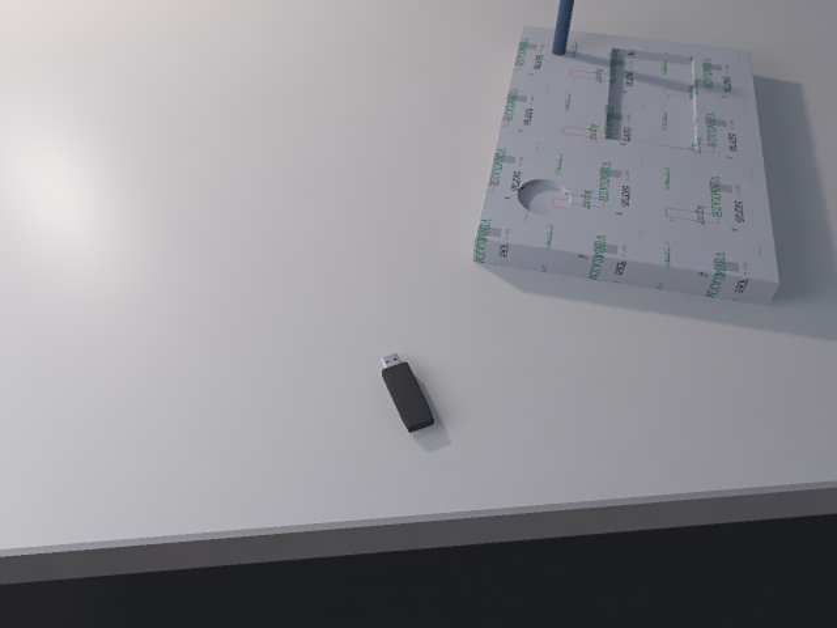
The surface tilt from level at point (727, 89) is 0 degrees.
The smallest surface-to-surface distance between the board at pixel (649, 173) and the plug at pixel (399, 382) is 6.9 cm.
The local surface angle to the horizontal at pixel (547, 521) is 90 degrees.
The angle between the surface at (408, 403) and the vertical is 90 degrees.
